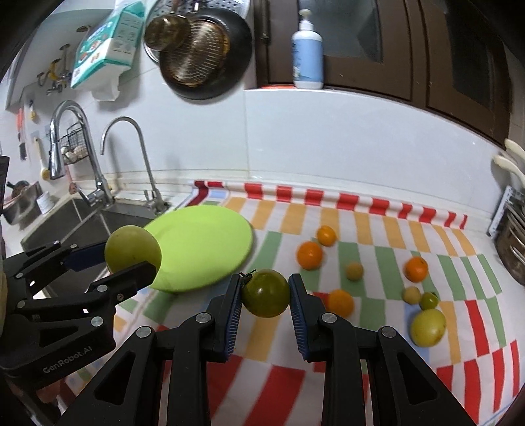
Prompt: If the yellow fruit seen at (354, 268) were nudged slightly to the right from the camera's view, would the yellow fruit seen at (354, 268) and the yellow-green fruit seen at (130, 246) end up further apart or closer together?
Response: further apart

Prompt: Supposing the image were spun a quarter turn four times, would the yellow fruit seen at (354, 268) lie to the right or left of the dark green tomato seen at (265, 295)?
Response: right

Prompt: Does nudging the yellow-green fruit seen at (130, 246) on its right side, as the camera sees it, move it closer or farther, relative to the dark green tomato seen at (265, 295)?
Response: farther

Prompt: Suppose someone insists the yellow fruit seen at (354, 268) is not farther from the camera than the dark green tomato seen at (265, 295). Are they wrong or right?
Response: wrong

